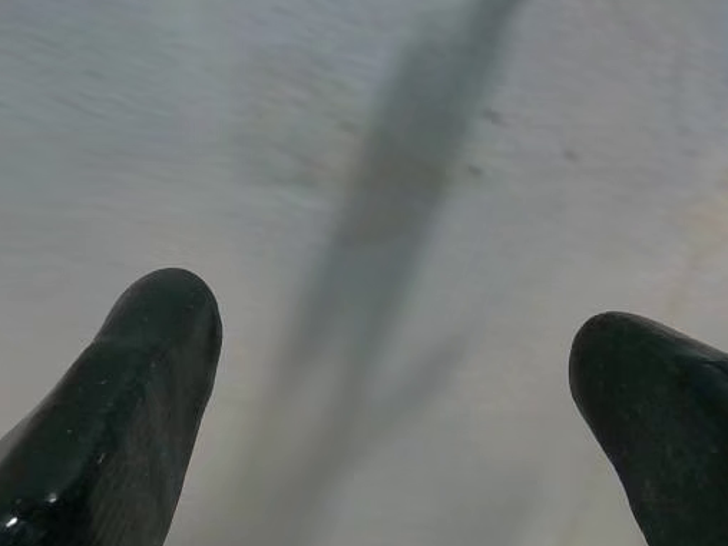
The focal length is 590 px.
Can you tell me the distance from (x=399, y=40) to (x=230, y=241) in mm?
101

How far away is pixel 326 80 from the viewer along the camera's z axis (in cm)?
21.6

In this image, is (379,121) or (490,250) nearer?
(379,121)

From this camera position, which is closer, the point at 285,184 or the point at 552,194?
the point at 285,184

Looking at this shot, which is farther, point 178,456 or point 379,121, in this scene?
point 379,121

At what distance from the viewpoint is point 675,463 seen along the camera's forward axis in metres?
0.074

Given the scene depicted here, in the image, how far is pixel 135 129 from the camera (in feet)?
0.674

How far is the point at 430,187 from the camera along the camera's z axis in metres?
0.252

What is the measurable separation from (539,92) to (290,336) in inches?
5.99

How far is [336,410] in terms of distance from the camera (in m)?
0.309

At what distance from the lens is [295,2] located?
0.199 metres

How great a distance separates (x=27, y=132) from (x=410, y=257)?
6.23 inches

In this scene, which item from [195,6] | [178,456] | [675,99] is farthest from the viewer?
[675,99]

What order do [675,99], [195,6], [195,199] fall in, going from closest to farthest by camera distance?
[195,6], [195,199], [675,99]

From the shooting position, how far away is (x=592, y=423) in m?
0.098

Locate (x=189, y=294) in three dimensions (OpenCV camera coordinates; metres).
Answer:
(-0.028, 0.004, 0.093)

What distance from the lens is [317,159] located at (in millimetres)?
231

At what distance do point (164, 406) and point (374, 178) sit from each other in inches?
7.12

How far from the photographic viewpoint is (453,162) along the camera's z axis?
0.817 feet

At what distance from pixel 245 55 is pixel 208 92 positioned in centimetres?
1.8

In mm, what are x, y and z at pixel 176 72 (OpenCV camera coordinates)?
(-63, -68, 199)

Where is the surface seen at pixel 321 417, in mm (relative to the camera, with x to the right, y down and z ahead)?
(-22, 77, 309)

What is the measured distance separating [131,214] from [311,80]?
0.276 feet
